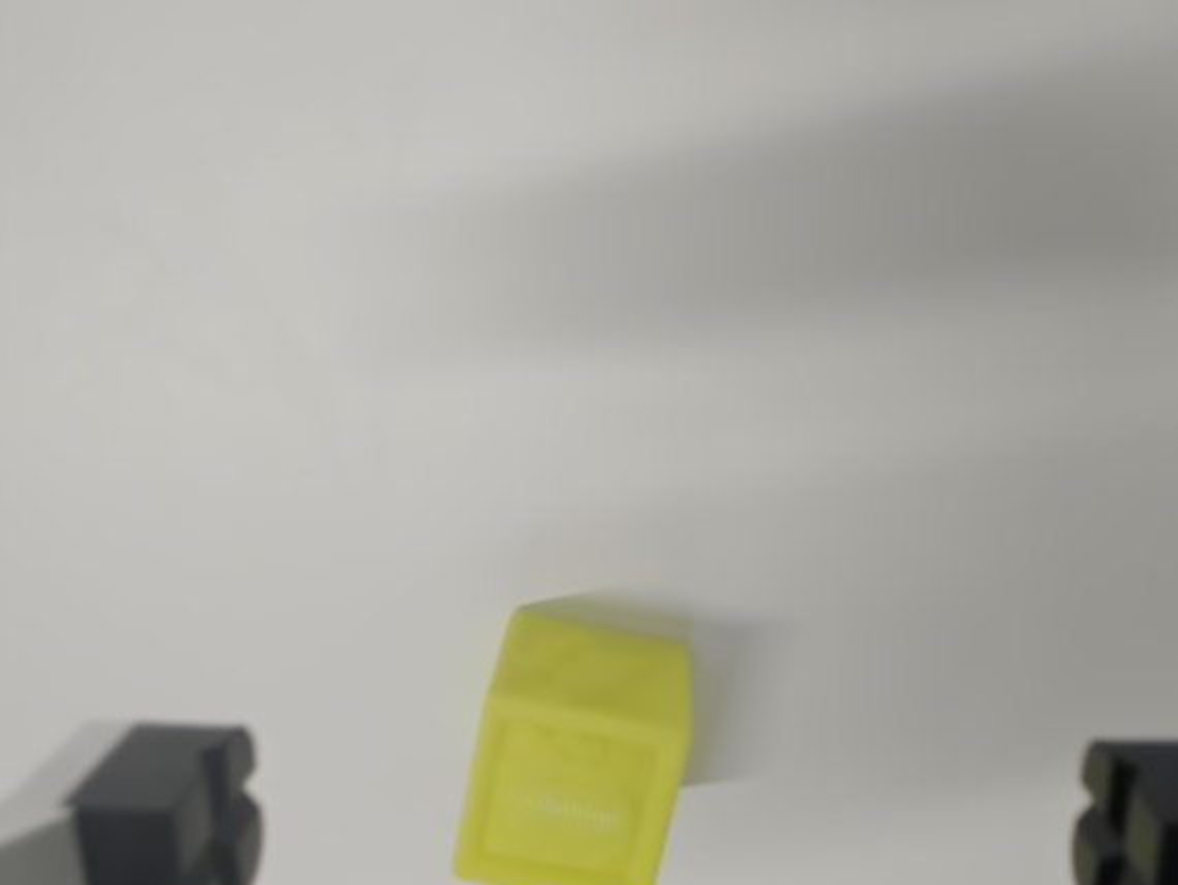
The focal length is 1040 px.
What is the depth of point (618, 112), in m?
0.276
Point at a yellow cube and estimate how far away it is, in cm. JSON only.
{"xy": [585, 733], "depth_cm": 27.1}
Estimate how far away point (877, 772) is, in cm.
33.4
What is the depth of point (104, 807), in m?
0.087
